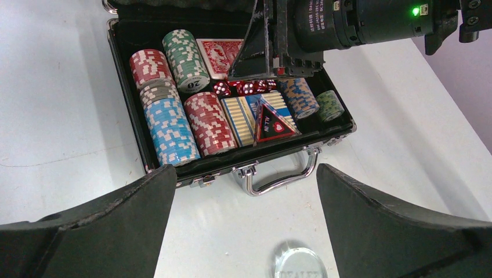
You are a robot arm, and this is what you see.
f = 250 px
Distance from the claw tips to the silver handle seen at (x=246, y=172) is estimated at 12.3 cm.
Measured against the red die seen at (x=221, y=88) and the case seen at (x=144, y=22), the gripper tips sit closer to the red die.
